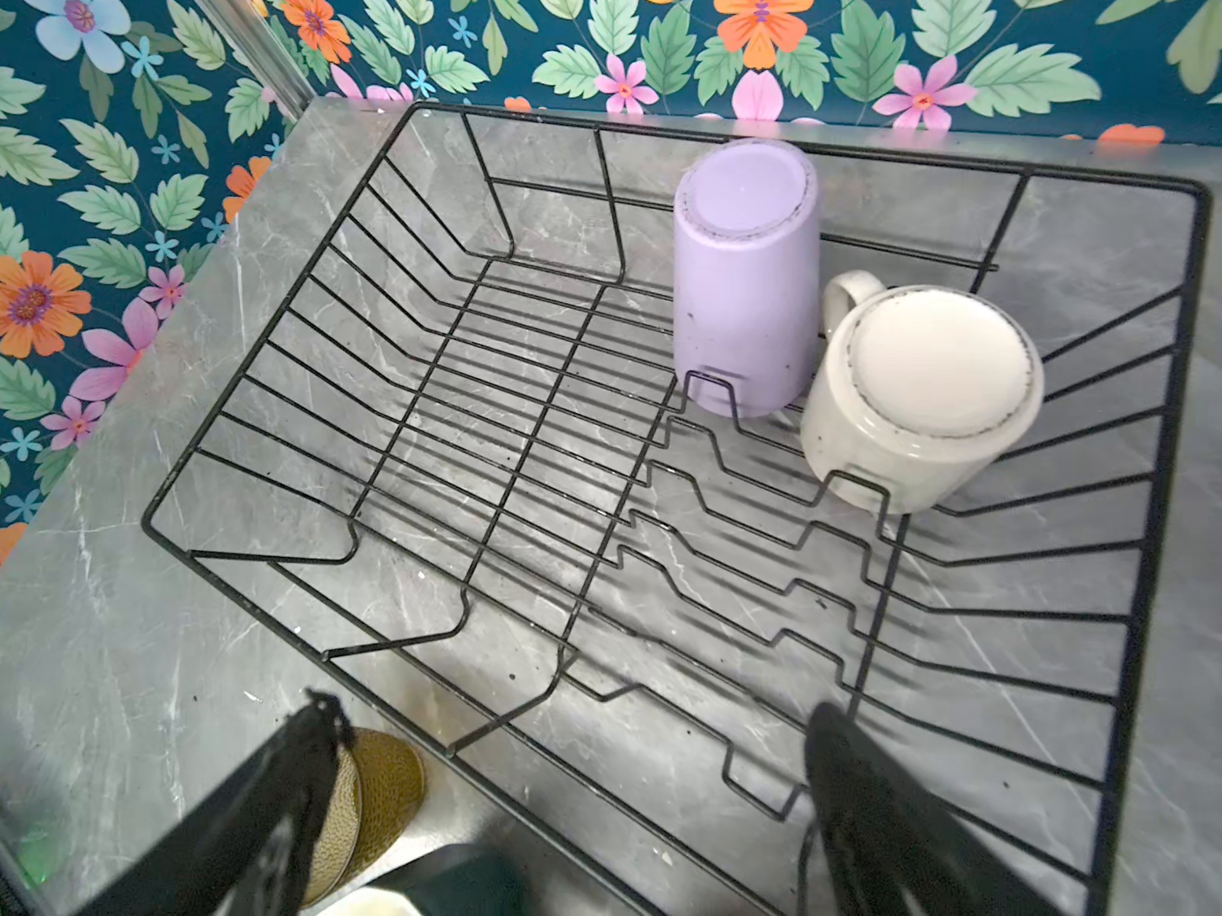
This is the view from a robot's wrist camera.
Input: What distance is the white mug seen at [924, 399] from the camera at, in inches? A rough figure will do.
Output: 9 in from the camera.
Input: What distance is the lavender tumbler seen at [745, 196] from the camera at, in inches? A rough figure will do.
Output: 9 in from the camera.
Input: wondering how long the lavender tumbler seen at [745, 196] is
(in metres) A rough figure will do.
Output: It measures roughly 0.14 m.
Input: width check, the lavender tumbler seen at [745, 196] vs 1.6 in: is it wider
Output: Yes
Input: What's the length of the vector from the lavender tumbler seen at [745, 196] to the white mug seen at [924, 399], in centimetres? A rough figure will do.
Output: ~11 cm
